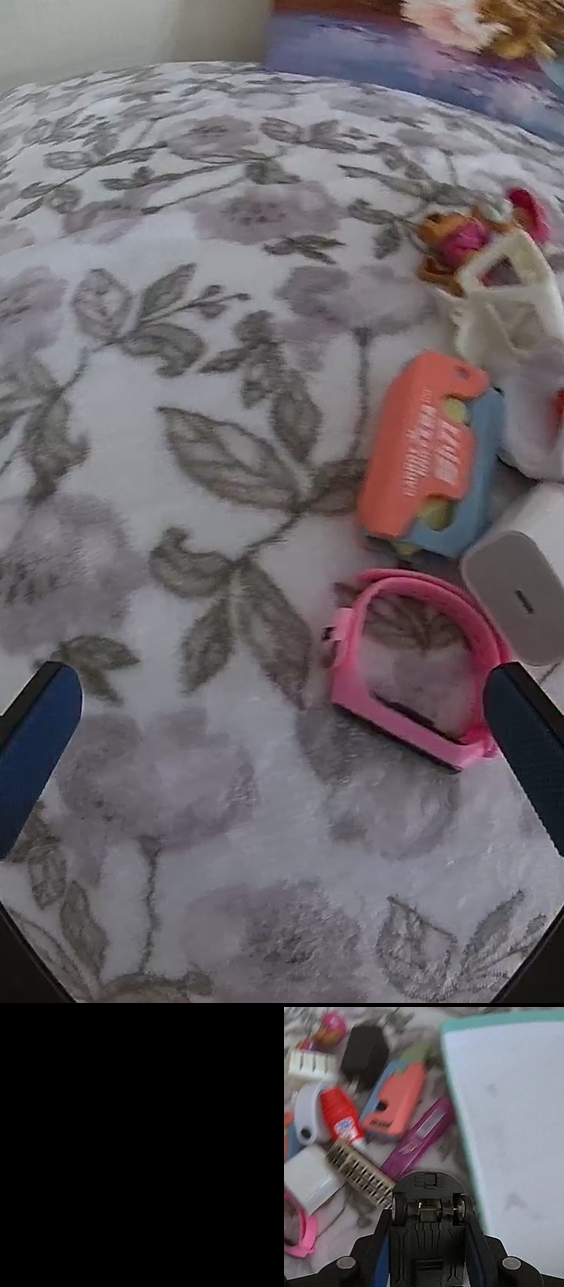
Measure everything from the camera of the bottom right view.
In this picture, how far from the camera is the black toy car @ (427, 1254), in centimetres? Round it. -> about 10 centimetres
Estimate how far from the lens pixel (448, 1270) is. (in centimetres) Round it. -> about 10 centimetres
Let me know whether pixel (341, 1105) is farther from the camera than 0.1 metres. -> yes
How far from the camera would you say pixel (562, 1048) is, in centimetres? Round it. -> about 21 centimetres
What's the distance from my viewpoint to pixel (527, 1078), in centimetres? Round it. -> about 20 centimetres
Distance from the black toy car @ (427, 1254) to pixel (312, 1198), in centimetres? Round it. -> about 11 centimetres
